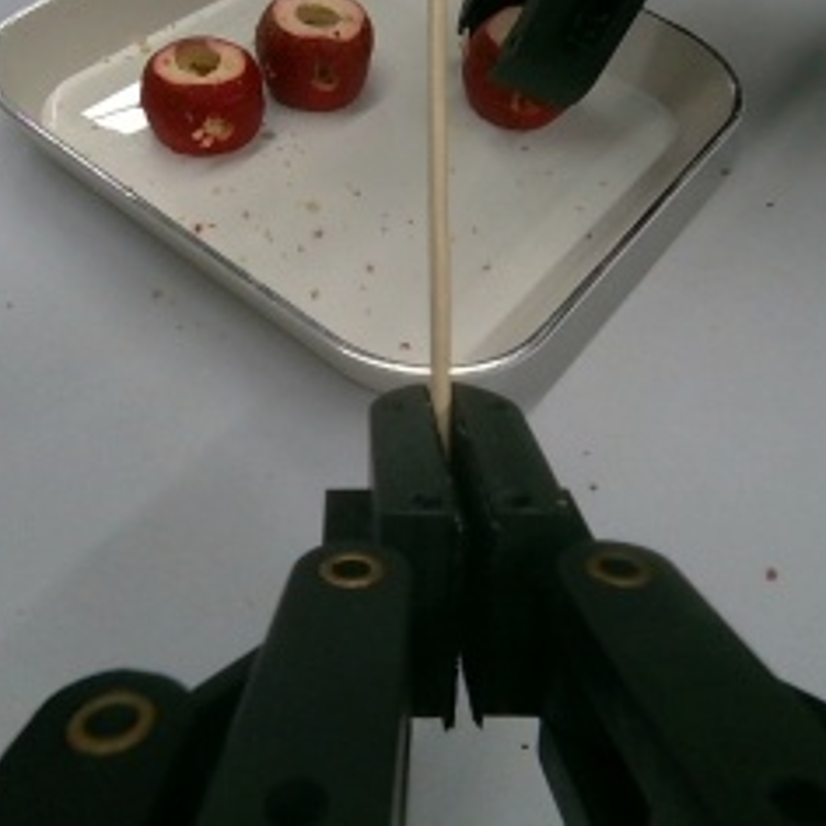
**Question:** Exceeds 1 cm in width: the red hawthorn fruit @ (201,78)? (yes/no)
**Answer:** yes

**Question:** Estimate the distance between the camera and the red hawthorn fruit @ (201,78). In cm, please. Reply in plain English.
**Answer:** It's 17.3 cm away.

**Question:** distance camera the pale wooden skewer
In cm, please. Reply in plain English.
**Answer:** It's about 9.5 cm away.

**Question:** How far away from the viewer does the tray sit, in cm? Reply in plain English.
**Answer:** 17.7 cm or so.

